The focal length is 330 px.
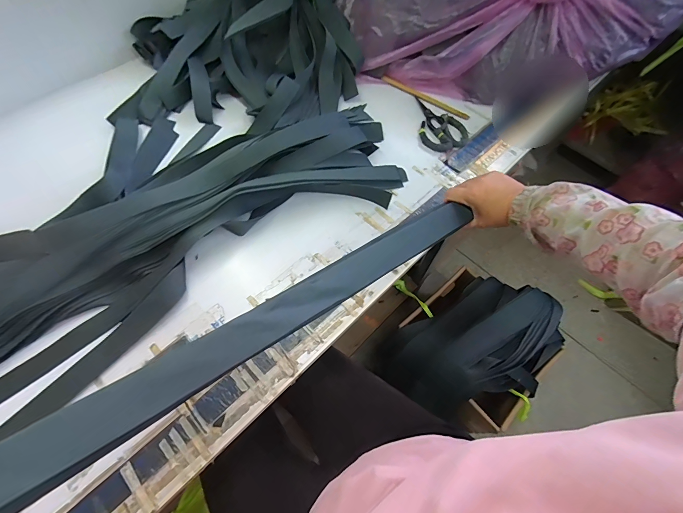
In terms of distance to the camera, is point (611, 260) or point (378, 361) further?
point (378, 361)

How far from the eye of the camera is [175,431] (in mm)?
458

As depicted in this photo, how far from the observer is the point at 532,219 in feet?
1.475

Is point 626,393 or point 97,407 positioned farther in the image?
point 626,393

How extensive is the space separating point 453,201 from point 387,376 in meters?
0.763

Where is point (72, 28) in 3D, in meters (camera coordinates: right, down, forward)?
(-0.662, -0.559, 0.815)

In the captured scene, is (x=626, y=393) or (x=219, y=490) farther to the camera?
(x=626, y=393)

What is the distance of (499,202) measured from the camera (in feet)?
1.602

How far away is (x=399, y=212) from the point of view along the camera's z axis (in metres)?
0.638

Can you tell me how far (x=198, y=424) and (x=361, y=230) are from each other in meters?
0.402

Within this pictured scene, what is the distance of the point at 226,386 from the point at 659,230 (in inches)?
21.83

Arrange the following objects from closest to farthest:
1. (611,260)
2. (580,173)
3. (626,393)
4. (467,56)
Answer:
(611,260) → (467,56) → (626,393) → (580,173)

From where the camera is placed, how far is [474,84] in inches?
29.77

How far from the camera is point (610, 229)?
14.64 inches

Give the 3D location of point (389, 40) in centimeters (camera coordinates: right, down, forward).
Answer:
(10.9, -49.7, 76.3)

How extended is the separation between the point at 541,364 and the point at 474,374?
0.897 ft

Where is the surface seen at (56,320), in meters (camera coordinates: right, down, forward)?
(-0.446, 0.099, 0.518)

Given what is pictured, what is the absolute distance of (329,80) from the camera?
77.0 centimetres

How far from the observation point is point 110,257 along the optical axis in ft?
1.778

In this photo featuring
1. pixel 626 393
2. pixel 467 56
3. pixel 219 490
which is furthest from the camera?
pixel 626 393

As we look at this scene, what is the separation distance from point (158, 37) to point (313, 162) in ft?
1.757

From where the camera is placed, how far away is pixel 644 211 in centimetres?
35.8

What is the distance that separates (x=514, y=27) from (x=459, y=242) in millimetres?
866
